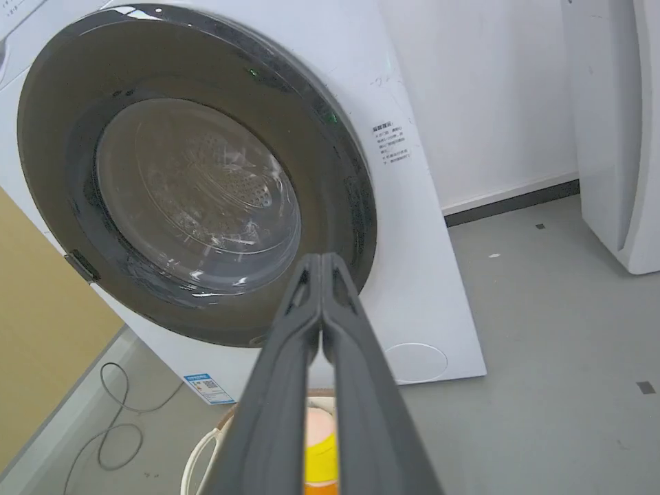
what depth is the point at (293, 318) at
Approx. 8.2 cm.
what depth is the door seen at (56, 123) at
Approx. 38.3 cm.
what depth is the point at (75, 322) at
Approx. 104.1 cm.
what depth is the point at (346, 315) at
Approx. 8.3 cm.
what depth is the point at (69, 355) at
Approx. 100.7 cm.
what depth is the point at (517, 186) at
Approx. 90.4 cm.
